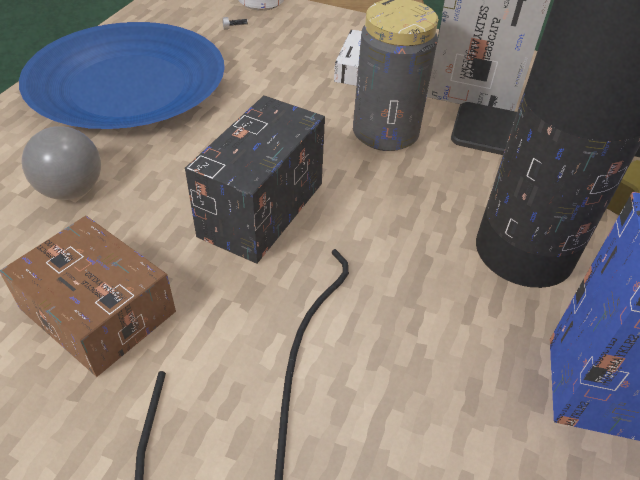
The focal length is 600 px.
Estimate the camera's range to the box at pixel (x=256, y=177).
0.468m

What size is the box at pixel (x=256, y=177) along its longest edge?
0.147m

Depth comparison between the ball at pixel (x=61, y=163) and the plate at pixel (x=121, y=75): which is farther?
The plate

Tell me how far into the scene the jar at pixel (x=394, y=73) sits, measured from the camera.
0.555m

